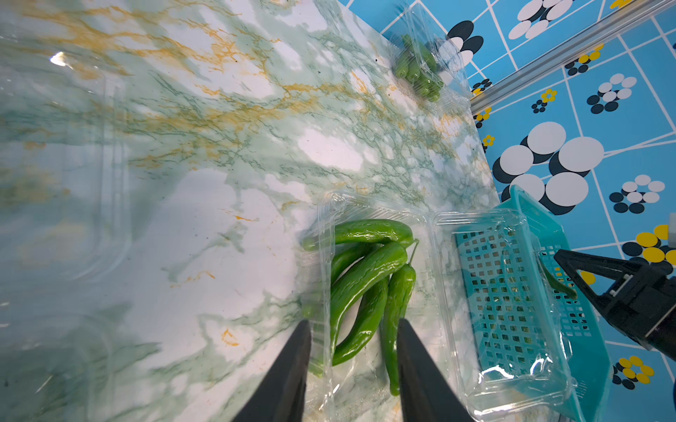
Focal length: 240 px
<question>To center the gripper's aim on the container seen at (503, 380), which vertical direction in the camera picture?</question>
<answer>down</answer>
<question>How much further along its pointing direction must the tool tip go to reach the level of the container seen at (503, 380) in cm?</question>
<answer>10.7 cm</answer>
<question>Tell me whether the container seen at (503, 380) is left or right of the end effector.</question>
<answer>right</answer>
